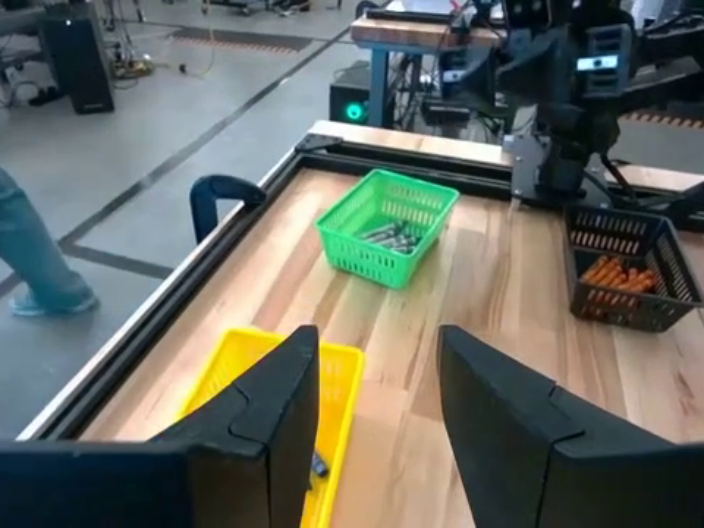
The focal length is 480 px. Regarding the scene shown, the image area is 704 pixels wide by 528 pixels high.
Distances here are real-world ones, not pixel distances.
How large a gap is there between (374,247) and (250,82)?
11.556ft

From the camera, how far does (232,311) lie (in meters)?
0.470

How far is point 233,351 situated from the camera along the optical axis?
0.374 meters

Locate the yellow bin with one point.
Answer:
(338,389)

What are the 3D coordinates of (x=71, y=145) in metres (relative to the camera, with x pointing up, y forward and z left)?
(0.692, 2.727, 1.645)

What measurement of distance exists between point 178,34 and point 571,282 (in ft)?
16.669

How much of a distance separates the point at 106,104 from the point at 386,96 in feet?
7.555

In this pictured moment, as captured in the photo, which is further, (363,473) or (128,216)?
(128,216)

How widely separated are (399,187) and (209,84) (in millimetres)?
3458

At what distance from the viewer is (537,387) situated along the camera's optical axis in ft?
0.244

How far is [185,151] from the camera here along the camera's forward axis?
2.697 meters

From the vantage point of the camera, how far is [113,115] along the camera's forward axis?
121.92 inches

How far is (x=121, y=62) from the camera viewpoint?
3.660 metres

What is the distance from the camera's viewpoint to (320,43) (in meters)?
4.546

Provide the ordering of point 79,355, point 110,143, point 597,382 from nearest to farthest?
point 597,382 < point 79,355 < point 110,143

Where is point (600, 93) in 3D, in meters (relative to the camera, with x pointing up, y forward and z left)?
(0.150, 0.421, -0.218)

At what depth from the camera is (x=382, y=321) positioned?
467 millimetres

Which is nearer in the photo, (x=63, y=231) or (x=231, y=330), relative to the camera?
(x=231, y=330)
